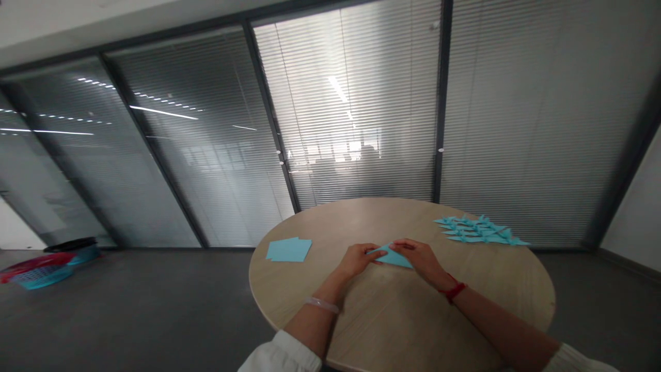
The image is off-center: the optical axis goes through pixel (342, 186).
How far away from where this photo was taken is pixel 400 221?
687 millimetres

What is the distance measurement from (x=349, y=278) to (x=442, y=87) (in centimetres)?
130.7

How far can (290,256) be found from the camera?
20.06 inches

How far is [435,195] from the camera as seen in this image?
1230mm

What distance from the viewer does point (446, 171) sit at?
1149mm

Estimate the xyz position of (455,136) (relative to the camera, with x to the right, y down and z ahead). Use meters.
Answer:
(0.727, -0.428, 1.060)

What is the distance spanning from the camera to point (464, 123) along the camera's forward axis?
103.8 centimetres

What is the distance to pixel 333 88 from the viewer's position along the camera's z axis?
256.7 cm

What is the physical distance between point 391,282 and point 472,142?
119.8 centimetres

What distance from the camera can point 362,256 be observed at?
37.5 centimetres

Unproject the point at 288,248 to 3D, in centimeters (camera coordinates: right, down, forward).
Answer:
(-17.9, 27.5, 55.3)

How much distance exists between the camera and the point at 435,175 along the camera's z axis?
1.18 metres

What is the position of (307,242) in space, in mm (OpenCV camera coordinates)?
(-121, 261, 577)

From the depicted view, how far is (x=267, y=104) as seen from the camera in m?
1.09

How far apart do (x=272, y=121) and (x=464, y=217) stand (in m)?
1.32
